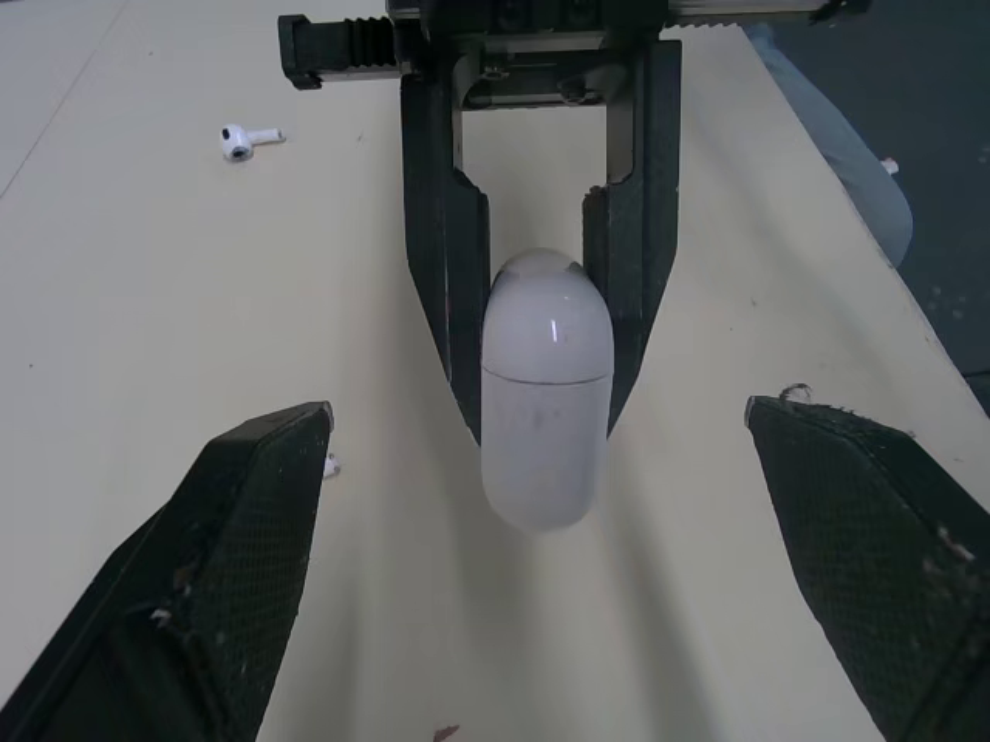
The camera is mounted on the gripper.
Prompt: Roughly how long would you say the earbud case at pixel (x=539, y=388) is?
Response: 2.0 inches

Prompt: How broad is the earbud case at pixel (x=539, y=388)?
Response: 0.8 inches

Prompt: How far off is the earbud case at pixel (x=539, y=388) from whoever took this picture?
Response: 3.6 inches

